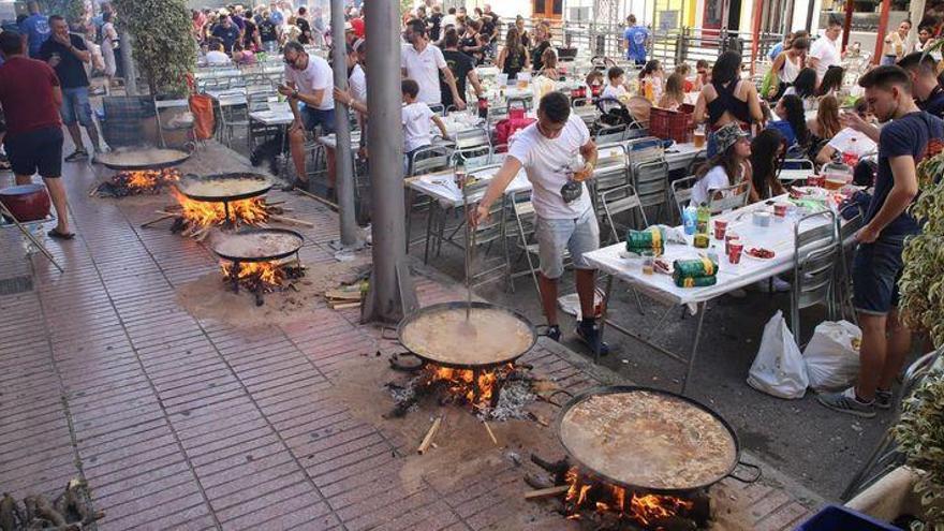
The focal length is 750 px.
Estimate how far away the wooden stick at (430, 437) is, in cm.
430.9
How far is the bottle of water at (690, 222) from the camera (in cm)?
565.6
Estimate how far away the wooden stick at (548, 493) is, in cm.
378.7
